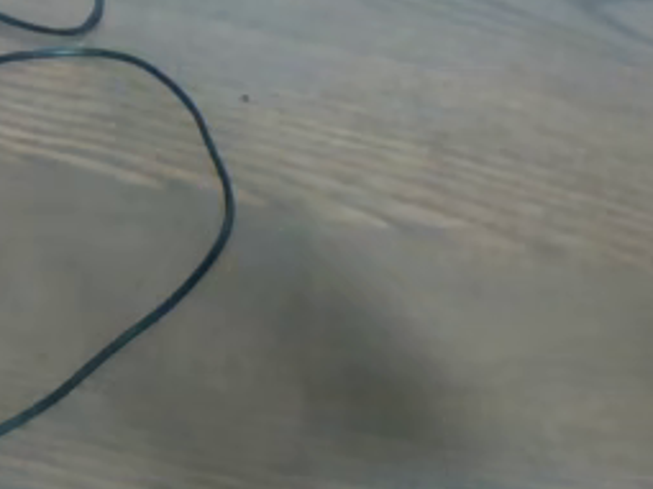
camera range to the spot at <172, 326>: 44.7 centimeters
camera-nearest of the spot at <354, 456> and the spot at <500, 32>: the spot at <354, 456>
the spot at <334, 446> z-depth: 41.7 centimeters
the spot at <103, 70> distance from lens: 54.1 centimeters
